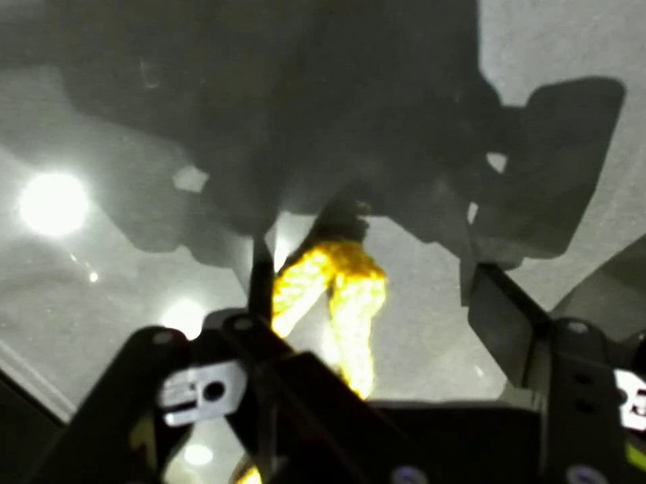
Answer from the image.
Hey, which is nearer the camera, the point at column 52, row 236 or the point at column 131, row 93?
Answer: point at column 131, row 93
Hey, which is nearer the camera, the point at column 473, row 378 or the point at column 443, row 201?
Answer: point at column 443, row 201
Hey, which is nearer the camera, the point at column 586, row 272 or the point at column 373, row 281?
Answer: point at column 373, row 281
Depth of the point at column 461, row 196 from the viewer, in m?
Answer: 0.148
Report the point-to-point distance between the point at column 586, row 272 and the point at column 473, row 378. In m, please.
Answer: 0.058
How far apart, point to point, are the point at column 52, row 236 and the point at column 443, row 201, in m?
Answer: 0.120
